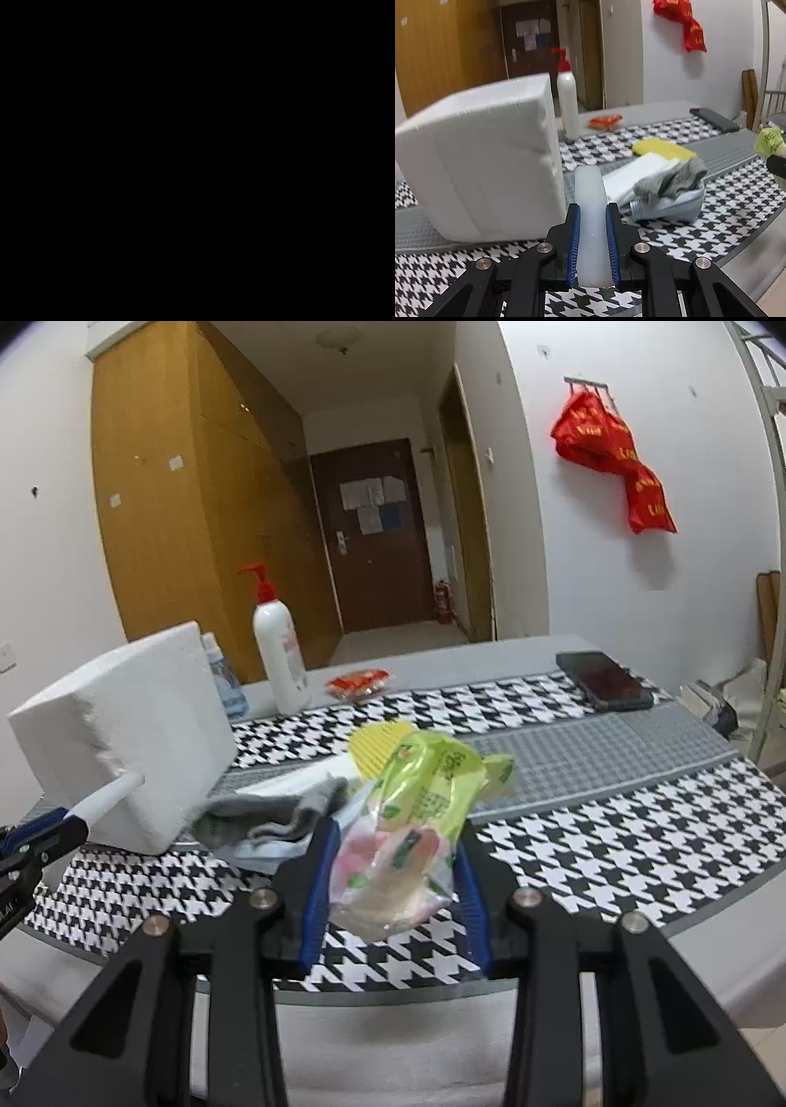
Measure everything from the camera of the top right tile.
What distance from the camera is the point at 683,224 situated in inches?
8.76

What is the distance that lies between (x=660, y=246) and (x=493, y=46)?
2902 mm

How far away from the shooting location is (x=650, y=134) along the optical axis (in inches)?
17.39

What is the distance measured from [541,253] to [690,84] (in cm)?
180.0

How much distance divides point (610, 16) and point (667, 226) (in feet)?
6.427

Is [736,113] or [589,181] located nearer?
[589,181]

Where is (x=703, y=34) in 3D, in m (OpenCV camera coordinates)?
(0.973, -1.070, 1.288)

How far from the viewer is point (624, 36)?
1.446 meters

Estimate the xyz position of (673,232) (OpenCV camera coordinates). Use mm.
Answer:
(98, 88, 214)

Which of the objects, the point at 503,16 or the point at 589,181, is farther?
the point at 503,16

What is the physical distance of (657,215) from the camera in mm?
213

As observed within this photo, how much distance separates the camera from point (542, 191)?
0.184 meters

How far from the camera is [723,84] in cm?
159.5

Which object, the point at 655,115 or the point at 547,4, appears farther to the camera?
the point at 547,4

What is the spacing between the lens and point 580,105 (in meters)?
3.239

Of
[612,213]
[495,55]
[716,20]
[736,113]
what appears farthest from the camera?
[495,55]

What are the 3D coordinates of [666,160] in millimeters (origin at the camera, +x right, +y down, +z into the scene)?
(120, 4, 301)

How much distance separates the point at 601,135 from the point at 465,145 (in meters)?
0.336

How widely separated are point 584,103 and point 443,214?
304.2cm

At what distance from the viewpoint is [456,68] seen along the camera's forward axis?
1.038 m

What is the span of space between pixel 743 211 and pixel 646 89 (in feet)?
4.446

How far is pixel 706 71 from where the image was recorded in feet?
4.835

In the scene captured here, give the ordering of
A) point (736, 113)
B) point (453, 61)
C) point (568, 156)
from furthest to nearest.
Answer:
1. point (736, 113)
2. point (453, 61)
3. point (568, 156)
